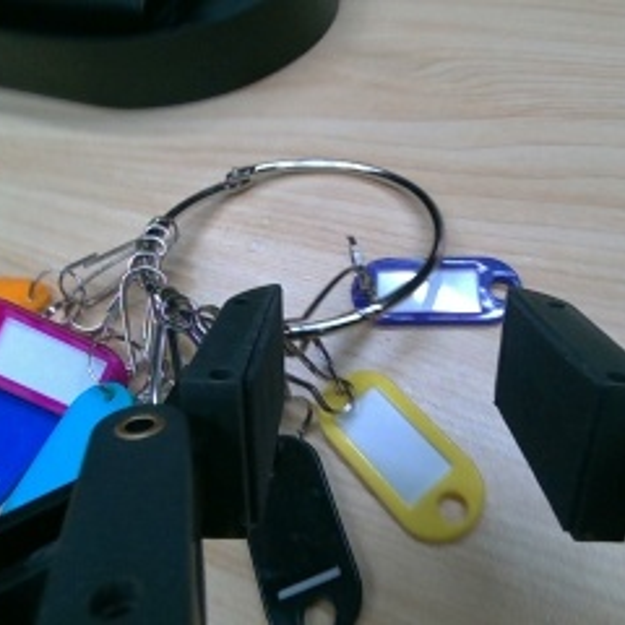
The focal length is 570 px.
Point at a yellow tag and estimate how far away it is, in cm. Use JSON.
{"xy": [399, 451], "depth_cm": 13.5}
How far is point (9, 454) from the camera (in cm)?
13.9
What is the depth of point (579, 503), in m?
0.078
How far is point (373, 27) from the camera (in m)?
0.245
